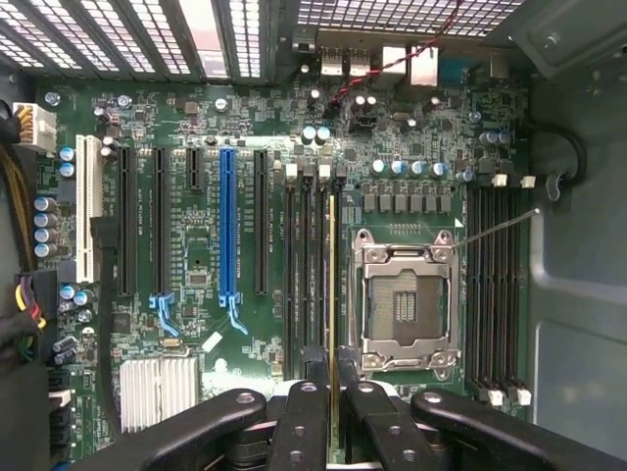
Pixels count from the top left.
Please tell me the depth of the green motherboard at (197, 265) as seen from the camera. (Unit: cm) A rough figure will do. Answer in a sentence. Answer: The green motherboard at (197, 265) is at a depth of 25 centimetres.
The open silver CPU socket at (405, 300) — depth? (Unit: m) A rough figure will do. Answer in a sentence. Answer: The camera is separated from the open silver CPU socket at (405, 300) by 0.26 metres.
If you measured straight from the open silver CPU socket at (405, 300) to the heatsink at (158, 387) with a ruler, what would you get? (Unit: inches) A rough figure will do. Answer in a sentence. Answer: As the crow flies, the open silver CPU socket at (405, 300) to the heatsink at (158, 387) is 7 inches.
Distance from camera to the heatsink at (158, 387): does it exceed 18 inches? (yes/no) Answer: no
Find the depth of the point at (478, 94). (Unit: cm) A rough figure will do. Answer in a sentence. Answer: The point at (478, 94) has a depth from the camera of 27 centimetres.
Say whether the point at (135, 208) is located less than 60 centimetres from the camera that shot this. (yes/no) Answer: yes
